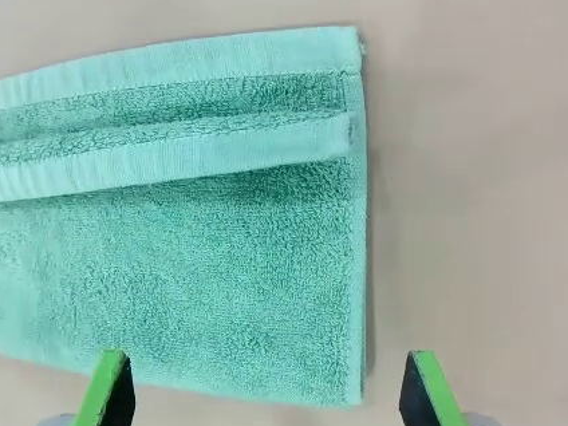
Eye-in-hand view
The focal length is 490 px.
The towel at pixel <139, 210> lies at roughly 23.0 cm from the camera.
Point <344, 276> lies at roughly 20.8 cm from the camera.
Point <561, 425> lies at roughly 20.3 cm from the camera.
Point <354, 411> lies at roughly 23.0 cm from the camera.
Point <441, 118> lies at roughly 18.9 cm from the camera.
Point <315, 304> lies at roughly 21.7 cm from the camera.
